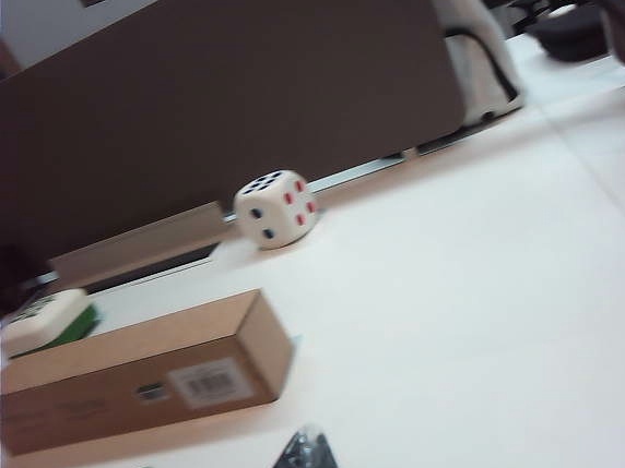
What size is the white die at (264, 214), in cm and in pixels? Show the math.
Real size ≈ 11.2 cm
Edges: (238, 226), (313, 193)
Apparent size = √((313 - 238)² + (226 - 193)²) = 82 px
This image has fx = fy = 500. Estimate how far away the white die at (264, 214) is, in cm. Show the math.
Depth = focal length × real size / apparent size = 500 × 11.2 / 82 = 68.3 cm
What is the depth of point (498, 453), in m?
0.27
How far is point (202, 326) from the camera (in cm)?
39.2
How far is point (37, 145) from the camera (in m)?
0.81
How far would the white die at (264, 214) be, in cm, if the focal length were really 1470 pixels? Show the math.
Depth = focal length × real size / apparent size = 1470 × 11.2 / 82 = 200.8 cm
